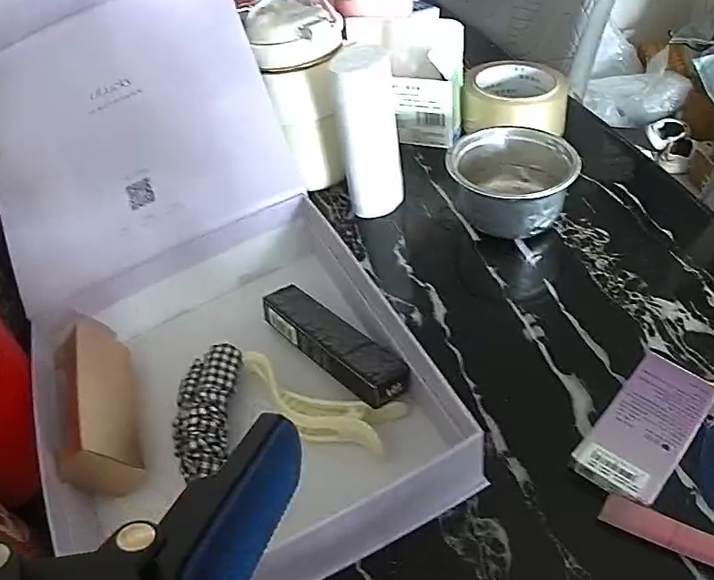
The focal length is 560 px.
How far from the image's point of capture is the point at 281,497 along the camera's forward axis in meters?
0.11

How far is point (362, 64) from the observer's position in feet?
1.21

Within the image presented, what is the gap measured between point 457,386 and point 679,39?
192.3cm

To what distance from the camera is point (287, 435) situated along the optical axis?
0.372ft

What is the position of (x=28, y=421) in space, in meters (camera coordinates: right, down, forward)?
(-0.210, 0.080, 0.299)

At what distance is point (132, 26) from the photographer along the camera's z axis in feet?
1.25

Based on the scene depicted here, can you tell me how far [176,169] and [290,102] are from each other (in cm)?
10.3

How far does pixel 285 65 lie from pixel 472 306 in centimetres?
22.6

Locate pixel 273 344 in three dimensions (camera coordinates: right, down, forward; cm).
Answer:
(-5.6, 3.6, 37.0)

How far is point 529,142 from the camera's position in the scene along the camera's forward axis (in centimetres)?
41.9

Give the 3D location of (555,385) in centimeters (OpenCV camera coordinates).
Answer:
(11.7, 5.8, 31.5)

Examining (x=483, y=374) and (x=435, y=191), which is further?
(x=435, y=191)

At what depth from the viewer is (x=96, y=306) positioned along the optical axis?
14.29 inches

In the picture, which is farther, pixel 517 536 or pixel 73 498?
pixel 73 498

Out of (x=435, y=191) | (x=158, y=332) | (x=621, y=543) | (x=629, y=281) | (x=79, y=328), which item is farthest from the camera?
(x=435, y=191)

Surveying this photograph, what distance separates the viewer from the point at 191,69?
0.38 m

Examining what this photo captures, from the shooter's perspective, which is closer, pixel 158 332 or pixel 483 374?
pixel 483 374

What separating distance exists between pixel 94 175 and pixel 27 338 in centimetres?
14.1

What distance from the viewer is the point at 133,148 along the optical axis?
1.213 ft

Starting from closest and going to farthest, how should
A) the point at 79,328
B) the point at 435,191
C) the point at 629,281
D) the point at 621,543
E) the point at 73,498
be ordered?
the point at 621,543 → the point at 73,498 → the point at 79,328 → the point at 629,281 → the point at 435,191

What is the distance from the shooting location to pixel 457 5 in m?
0.80

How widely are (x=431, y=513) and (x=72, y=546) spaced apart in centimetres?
19.4

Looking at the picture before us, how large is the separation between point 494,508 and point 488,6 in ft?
2.34
